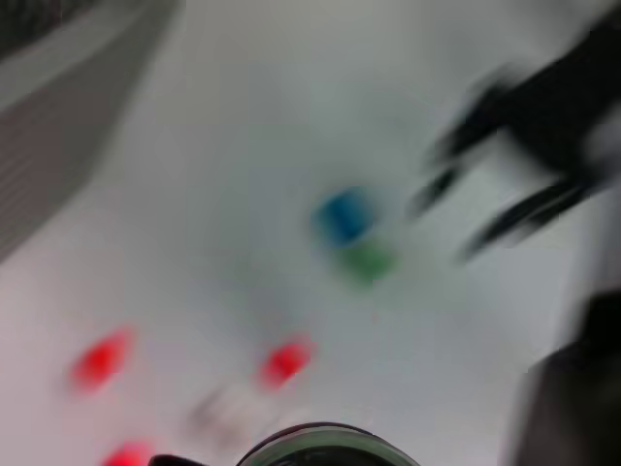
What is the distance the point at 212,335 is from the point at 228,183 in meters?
0.095

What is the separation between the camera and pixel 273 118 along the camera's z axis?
0.396 metres

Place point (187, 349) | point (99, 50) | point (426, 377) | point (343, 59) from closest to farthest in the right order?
point (99, 50) < point (187, 349) < point (426, 377) < point (343, 59)

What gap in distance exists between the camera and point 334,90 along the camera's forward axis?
43.3cm

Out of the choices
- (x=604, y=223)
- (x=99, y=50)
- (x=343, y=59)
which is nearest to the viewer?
(x=99, y=50)

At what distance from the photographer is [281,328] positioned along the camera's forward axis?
13.25 inches

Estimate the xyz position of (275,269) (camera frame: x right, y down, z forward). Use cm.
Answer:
(-1.7, 1.9, 35.0)

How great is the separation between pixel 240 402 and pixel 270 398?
0.017 metres

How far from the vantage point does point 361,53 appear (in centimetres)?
46.2

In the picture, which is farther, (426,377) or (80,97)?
(426,377)

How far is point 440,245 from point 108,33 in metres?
0.294

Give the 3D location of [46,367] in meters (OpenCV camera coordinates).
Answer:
(-0.117, 0.059, 0.272)

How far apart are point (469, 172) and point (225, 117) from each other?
0.669 ft

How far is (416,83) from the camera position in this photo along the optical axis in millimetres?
481

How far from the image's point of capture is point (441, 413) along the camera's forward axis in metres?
0.366

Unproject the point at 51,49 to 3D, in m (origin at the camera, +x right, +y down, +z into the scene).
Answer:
(-0.068, -0.051, 0.160)

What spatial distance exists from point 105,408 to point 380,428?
0.153 meters

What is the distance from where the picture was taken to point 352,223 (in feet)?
1.289

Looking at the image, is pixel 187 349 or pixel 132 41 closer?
pixel 132 41

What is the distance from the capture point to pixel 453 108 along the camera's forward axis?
19.31 inches

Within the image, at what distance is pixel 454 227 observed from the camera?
43.8 centimetres

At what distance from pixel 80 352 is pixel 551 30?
558 mm

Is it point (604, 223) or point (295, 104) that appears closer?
point (295, 104)
